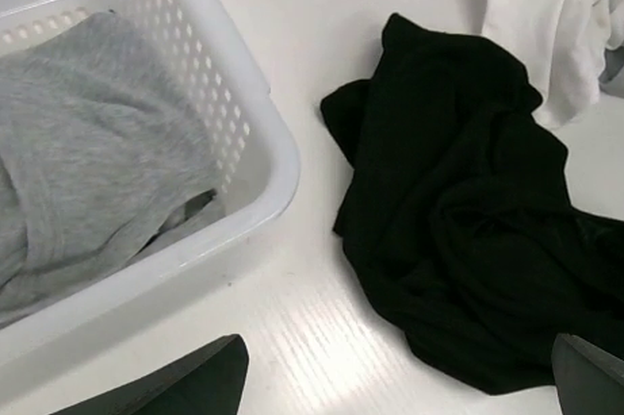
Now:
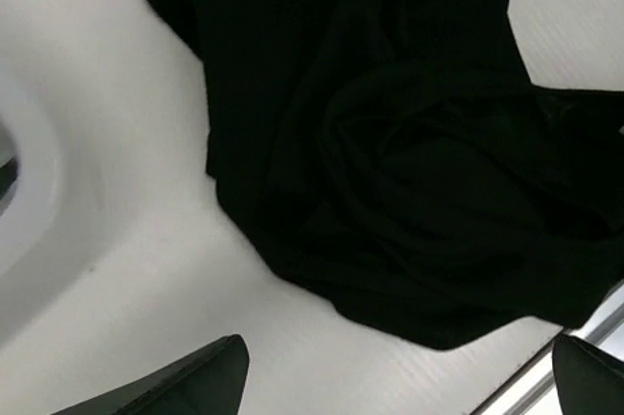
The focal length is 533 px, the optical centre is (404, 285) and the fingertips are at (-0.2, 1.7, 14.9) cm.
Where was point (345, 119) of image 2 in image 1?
[451, 207]
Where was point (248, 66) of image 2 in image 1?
[388, 161]
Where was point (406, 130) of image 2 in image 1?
[491, 223]
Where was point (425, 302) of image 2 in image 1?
[492, 347]
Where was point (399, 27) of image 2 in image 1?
[497, 156]
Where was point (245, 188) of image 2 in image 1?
[364, 244]
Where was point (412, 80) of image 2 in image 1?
[501, 190]
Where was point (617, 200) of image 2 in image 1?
out of view
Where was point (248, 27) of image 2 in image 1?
[395, 136]
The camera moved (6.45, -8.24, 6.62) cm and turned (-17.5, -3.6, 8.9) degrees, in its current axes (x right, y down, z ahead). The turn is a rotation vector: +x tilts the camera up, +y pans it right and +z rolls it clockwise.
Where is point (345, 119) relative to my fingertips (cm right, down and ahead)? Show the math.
Same point in image 1: (451, 207)
Lens distortion: small
Corrected for the turn = (451, 207) rotated by (17.5, 3.6, -8.9) degrees = (464, 16)
Parallax in x = 464 − 345 = 119 px
Pixels from centre = 464 − 404 = 60 px
Depth = (focal length × move right − pixels from centre × move ahead) / parallax = (533 × 6.45 − 60 × 6.62) / 119 = (3437.85 − 397.2) / 119 = 3040.65 / 119 = 25.6 cm
Right of the camera = (x − centre x) × depth / focal length = (345 − 404) × 25.6 / 533 = -2.8 cm
Down from the camera = (y − centre y) × depth / focal length = (119 − 285) × 25.6 / 533 = -8.0 cm
Offset = (right, down, depth) − fingertips = (-2.8, -8.0, 25.6) − (-0.2, 1.7, 14.9) = (-2.6, -9.7, 10.7) cm
Between the fingers? no
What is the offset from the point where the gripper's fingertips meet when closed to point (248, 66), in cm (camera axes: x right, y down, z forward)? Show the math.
Same point in image 1: (388, 161)
Lens distortion: small
Corrected for the turn = (388, 161) rotated by (17.5, 3.6, -8.9) degrees = (386, -27)
Parallax in x = 386 − 248 = 138 px
Pixels from centre = 386 − 404 = -18 px
Depth = (focal length × move right − pixels from centre × move ahead) / parallax = (533 × 6.45 − (-18) × 6.62) / 138 = (3437.85 − (-119.16)) / 138 = 3557.01 / 138 = 25.8 cm
Right of the camera = (x − centre x) × depth / focal length = (248 − 404) × 25.8 / 533 = -7.6 cm
Down from the camera = (y − centre y) × depth / focal length = (66 − 285) × 25.8 / 533 = -10.6 cm
Offset = (right, down, depth) − fingertips = (-7.6, -10.6, 25.8) − (-0.2, 1.7, 14.9) = (-7.4, -12.3, 10.9) cm
Between the fingers? no
